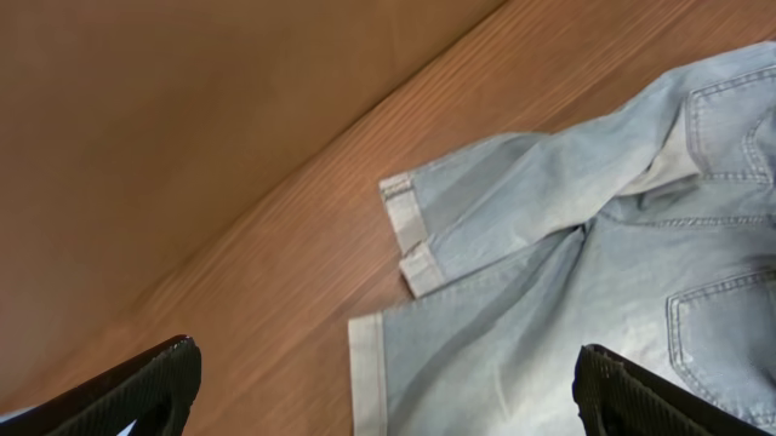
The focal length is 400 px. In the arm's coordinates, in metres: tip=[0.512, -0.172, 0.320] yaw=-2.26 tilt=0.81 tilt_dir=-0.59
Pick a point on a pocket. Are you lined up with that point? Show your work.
Pocket: at (720, 314)
Spot straight below the gripper: (420, 362)
Error right in the picture ≈ 0.295 m
Error up in the picture ≈ 0.045 m
Picture right, in the arm's axes = (cos(yaw), sin(yaw)) = (cos(-2.26), sin(-2.26)) = (-0.636, -0.772)
Picture up, in the arm's axes = (-sin(yaw), cos(yaw)) = (0.772, -0.636)
Move = error right · picture right + error up · picture up = 0.295 · (-0.636, -0.772) + 0.045 · (0.772, -0.636) = (-0.153, -0.256) m
New position = tip + move = (0.512, -0.172) + (-0.153, -0.256) = (0.359, -0.428) m
Length of the move = √((-0.153)² + (-0.256)²) = 0.298 m
Lined up (within 0.02 m)? 0.298 ≥ 0.02, so no
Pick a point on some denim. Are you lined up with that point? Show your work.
Denim: at (586, 235)
Spot straight below the gripper: (420, 362)
Error right in the picture ≈ 0.180 m
Error up in the picture ≈ 0.129 m
Picture right, in the arm's axes = (cos(yaw), sin(yaw)) = (cos(-2.26), sin(-2.26)) = (-0.636, -0.772)
Picture up, in the arm's axes = (-sin(yaw), cos(yaw)) = (0.772, -0.636)
Move = error right · picture right + error up · picture up = 0.180 · (-0.636, -0.772) + 0.129 · (0.772, -0.636) = (-0.015, -0.221) m
New position = tip + move = (0.512, -0.172) + (-0.015, -0.221) = (0.497, -0.393) m
Length of the move = √((-0.015)² + (-0.221)²) = 0.222 m
Lined up (within 0.02 m)? 0.222 ≥ 0.02, so no
